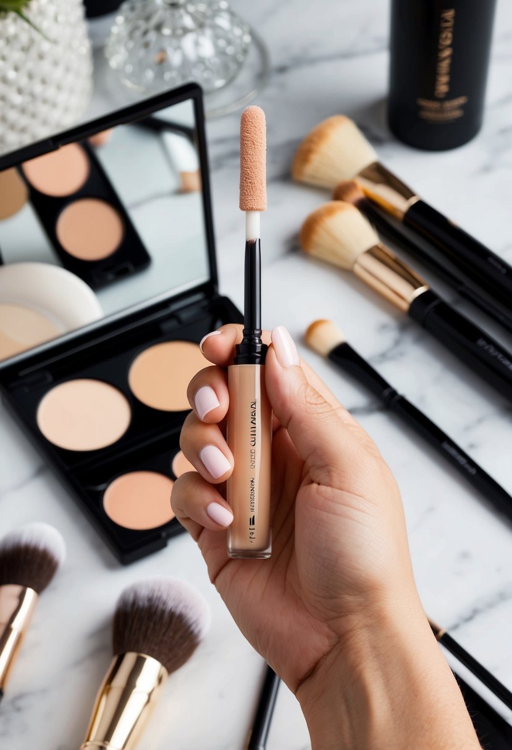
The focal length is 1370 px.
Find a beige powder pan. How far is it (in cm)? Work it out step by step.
Location: (83, 415)
Edges: (36, 417), (131, 412)
Size in pixels = √((131 − 36)² + (417 − 412)²) = 95 px
Real size ≈ 4.0 cm
Depth = focal length × real size ÷ size in pixels = 1370 × 4.0 ÷ 95 = 57.7 cm
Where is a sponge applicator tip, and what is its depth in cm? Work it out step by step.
Location: (253, 160)
Edges: (253, 107), (253, 210)
Size in pixels = 210 − 107 = 103 px
Real size ≈ 3.1 cm
Depth = focal length × real size ÷ size in pixels = 1370 × 3.1 ÷ 103 = 41.2 cm
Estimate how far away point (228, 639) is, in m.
0.516
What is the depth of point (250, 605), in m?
0.478
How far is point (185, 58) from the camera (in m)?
0.673
